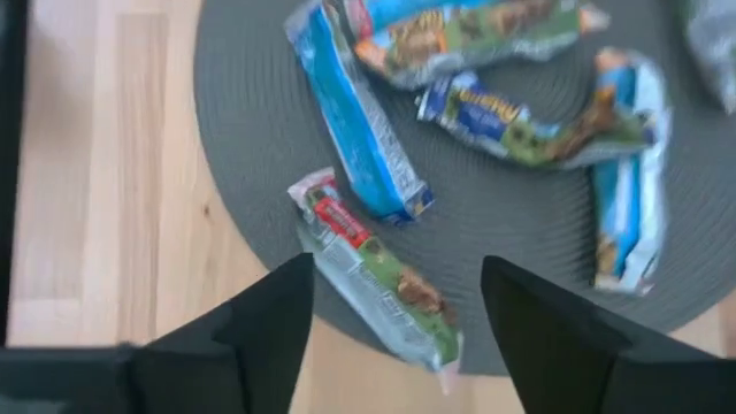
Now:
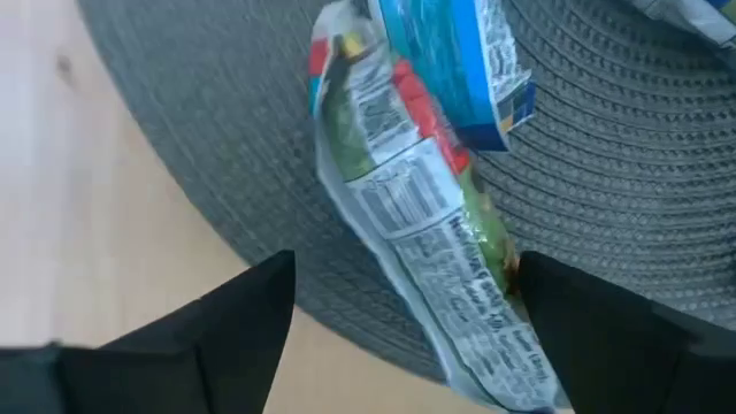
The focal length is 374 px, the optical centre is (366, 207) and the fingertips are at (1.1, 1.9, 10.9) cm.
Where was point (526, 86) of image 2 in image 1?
[423, 189]
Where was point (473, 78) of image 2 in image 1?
[391, 190]
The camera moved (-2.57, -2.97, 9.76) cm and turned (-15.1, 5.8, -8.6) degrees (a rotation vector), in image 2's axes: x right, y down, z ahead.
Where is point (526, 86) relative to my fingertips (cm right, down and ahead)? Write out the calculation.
Same point in image 1: (423, 189)
Lens distortion: small
Corrected for the turn = (423, 189) rotated by (15.1, -5.8, 8.6) degrees = (396, 94)
Disparity in x = 396 - 526 = -130 px
Pixels from centre = 396 - 366 = 30 px
Depth = (focal length * move right - pixels from centre * move ahead) / disparity = (374 * (-2.57) - 30 * 9.76) / (-130) = (-961.18 - 292.8) / (-130) = -1253.98 / (-130) = 9.6 cm
Right of the camera = (x - centre x) * depth / focal length = (526 - 366) * 9.6 / 374 = 4.1 cm
Down from the camera = (y - centre y) * depth / focal length = (86 - 207) * 9.6 / 374 = -3.1 cm
From the fingertips = (right, down, depth) - fingertips = (4.1, -3.1, 9.6) - (1.1, 1.9, 10.9) = (3.0, -5.0, -1.3) cm
Would closing now pinch that exact spot? no
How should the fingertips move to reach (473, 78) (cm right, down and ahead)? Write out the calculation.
Same point in image 1: (391, 190)
Lens distortion: small
Corrected for the turn = (391, 190) rotated by (15.1, -5.8, 8.6) degrees = (363, 89)
Disparity in x = 363 - 473 = -110 px
Pixels from centre = 363 - 366 = -3 px
Depth = (focal length * move right - pixels from centre * move ahead) / disparity = (374 * (-2.57) - (-3) * 9.76) / (-110) = (-961.18 - (-29.28)) / (-110) = -931.9 / (-110) = 8.5 cm
Right of the camera = (x - centre x) * depth / focal length = (473 - 366) * 8.5 / 374 = 2.4 cm
Down from the camera = (y - centre y) * depth / focal length = (78 - 207) * 8.5 / 374 = -2.9 cm
From the fingertips = (right, down, depth) - fingertips = (2.4, -2.9, 8.5) - (1.1, 1.9, 10.9) = (1.3, -4.8, -2.4) cm
Would closing now pinch that exact spot? no
